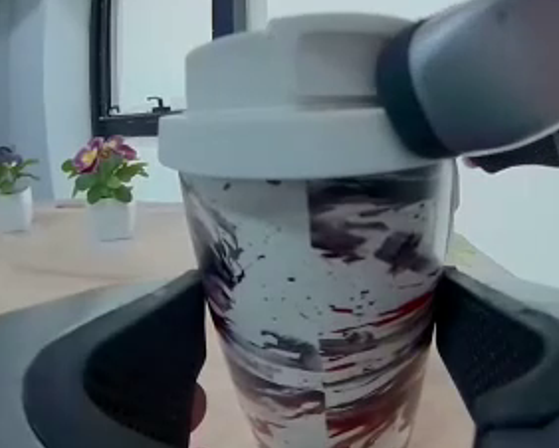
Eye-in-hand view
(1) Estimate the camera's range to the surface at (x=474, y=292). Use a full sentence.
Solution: The camera sees the surface at (x=474, y=292) at a depth of 98mm.
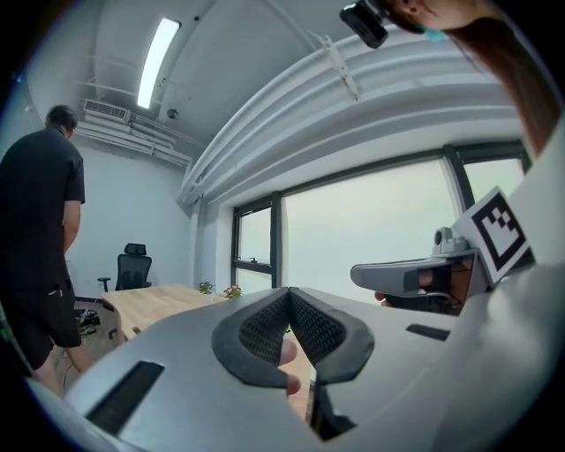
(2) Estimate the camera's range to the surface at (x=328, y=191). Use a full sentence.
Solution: The camera sees the surface at (x=328, y=191) at a depth of 1203mm.
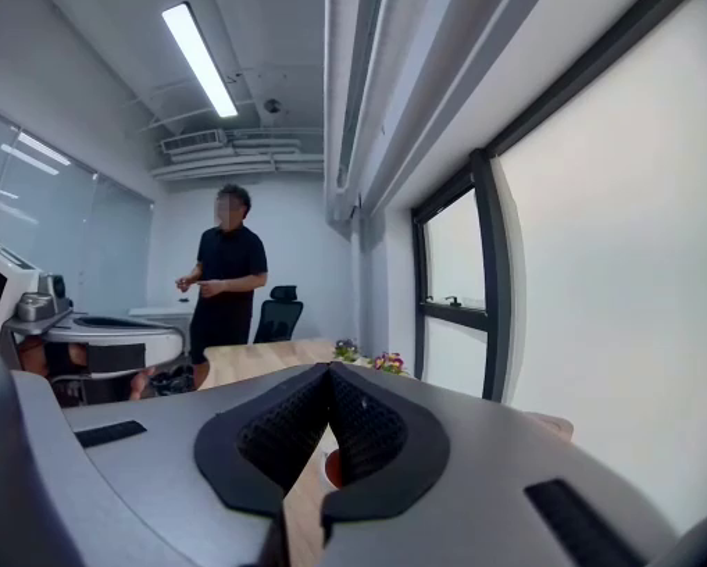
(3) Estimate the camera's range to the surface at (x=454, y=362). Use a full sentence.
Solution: The camera sees the surface at (x=454, y=362) at a depth of 1391mm.
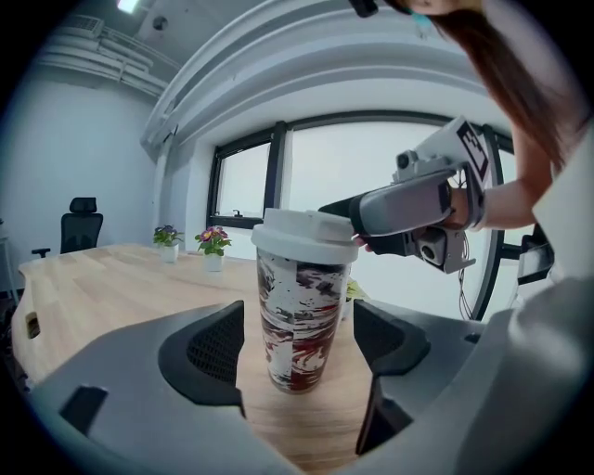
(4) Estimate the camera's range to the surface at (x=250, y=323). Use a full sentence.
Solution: The camera sees the surface at (x=250, y=323) at a depth of 222mm.
